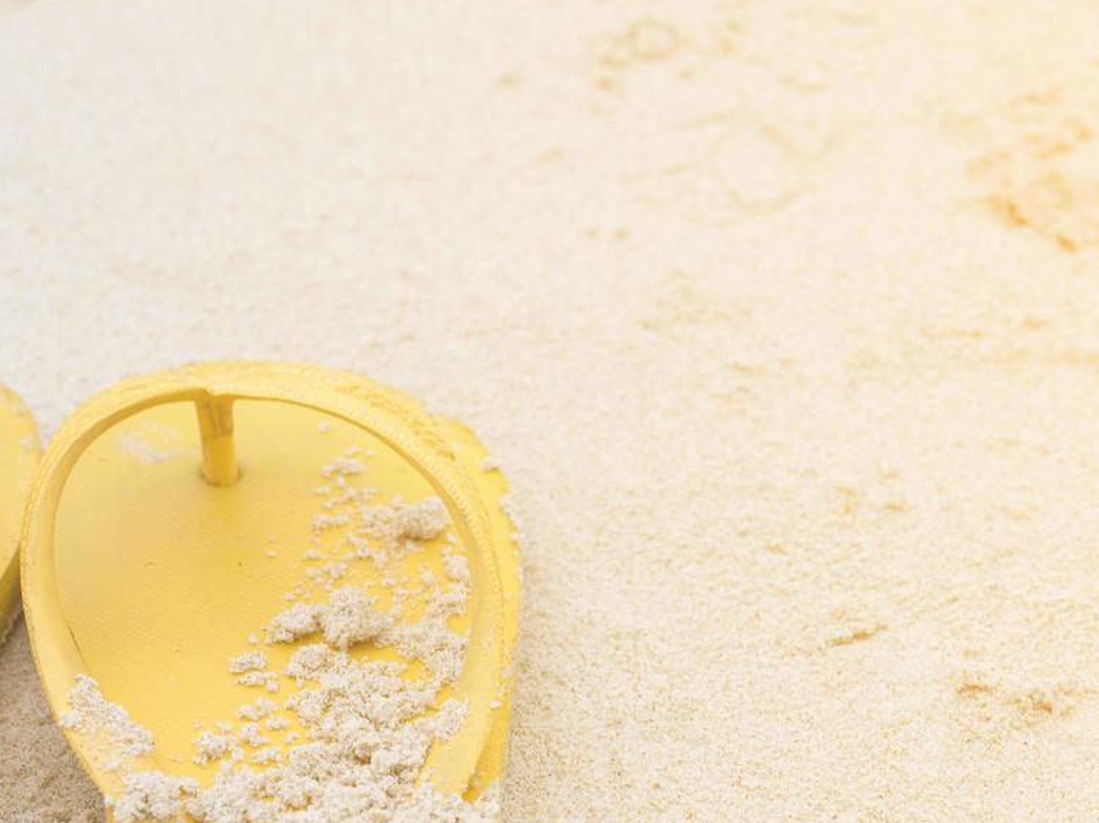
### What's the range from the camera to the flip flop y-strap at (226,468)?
40.6 centimeters.

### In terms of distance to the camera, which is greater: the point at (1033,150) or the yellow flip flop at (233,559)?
The point at (1033,150).

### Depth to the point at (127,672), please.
37.6 centimeters.

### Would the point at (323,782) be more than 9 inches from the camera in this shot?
Yes.

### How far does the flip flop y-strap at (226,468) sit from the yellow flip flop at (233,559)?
2.1 centimeters.

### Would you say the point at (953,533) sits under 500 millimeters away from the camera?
Yes.

